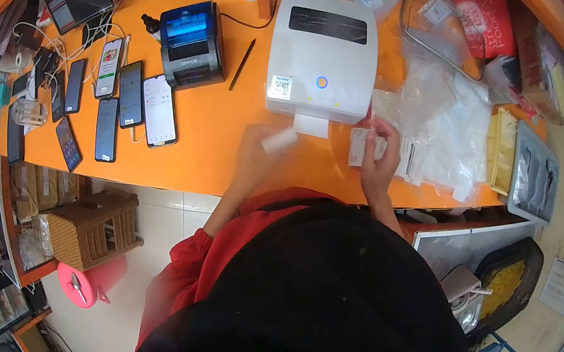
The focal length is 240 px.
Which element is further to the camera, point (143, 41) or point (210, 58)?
point (143, 41)

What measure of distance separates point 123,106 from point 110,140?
0.300 feet

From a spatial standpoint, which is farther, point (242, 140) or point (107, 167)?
point (107, 167)

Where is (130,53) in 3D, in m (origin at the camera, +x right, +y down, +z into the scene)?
(-0.392, -0.314, 0.455)

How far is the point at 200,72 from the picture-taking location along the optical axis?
1.412 feet

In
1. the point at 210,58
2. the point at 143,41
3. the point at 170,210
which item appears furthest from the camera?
the point at 170,210

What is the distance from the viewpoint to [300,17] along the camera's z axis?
310 mm

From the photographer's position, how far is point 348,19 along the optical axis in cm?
31.2

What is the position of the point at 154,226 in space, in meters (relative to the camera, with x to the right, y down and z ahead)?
(-0.777, 0.326, 1.277)

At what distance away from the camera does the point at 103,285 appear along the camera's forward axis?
0.999m

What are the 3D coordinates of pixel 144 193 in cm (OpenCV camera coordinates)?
(-83.0, 11.9, 125.2)

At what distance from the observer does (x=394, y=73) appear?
0.477 meters

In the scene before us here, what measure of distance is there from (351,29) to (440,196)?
0.452 meters

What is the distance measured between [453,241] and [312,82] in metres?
0.562

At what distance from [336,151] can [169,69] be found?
15.59 inches

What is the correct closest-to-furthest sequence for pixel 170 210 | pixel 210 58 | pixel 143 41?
1. pixel 210 58
2. pixel 143 41
3. pixel 170 210

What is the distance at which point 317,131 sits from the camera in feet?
1.325

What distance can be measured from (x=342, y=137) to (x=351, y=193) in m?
0.124

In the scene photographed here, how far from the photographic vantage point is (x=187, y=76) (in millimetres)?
434

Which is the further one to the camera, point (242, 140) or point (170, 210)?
point (170, 210)

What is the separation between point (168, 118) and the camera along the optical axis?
1.543 feet

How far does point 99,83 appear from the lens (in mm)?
448

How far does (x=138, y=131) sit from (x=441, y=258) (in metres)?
0.834
